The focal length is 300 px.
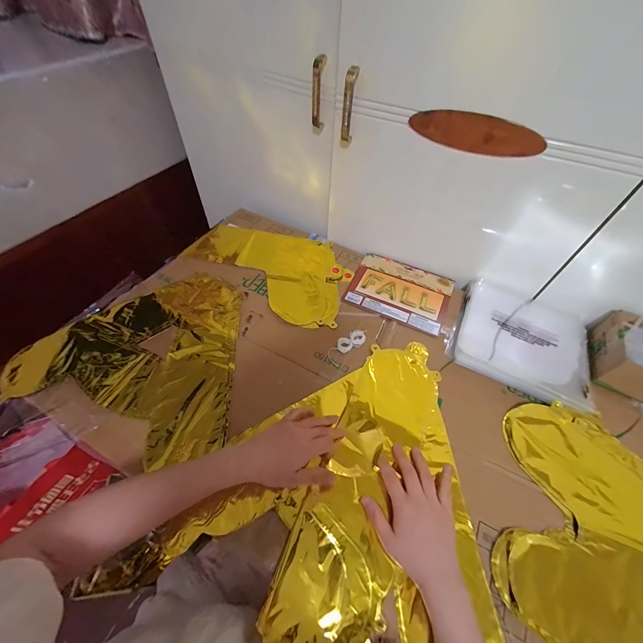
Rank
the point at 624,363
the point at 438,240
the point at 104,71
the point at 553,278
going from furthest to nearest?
the point at 104,71 → the point at 438,240 → the point at 553,278 → the point at 624,363

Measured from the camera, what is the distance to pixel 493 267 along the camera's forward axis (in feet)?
2.056

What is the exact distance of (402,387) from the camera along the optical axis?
0.481 metres

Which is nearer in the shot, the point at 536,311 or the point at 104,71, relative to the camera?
the point at 536,311

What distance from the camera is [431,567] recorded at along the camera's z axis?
0.332 m

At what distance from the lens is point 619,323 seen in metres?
0.521

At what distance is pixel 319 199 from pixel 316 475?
56.9cm

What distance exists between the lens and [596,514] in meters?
0.392

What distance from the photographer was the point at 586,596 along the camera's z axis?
13.62 inches

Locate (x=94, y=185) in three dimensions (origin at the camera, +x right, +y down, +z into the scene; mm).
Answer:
(-658, -395, 862)

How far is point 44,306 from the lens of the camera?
806 millimetres

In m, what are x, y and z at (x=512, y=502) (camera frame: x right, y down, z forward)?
(0.257, 0.244, 0.400)

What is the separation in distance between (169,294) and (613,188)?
0.763 m

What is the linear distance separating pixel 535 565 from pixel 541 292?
0.457 meters

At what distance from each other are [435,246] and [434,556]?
56.7 centimetres

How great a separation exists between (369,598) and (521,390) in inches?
14.91

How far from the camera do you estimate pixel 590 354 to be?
21.68 inches

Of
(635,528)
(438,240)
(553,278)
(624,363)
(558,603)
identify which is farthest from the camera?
(438,240)

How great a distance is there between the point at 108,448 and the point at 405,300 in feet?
1.812

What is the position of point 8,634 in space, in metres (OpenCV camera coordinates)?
(-0.213, 0.213, 0.203)

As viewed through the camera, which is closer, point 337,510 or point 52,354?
point 337,510

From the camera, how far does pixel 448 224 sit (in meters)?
0.639

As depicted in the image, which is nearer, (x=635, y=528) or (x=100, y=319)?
(x=635, y=528)
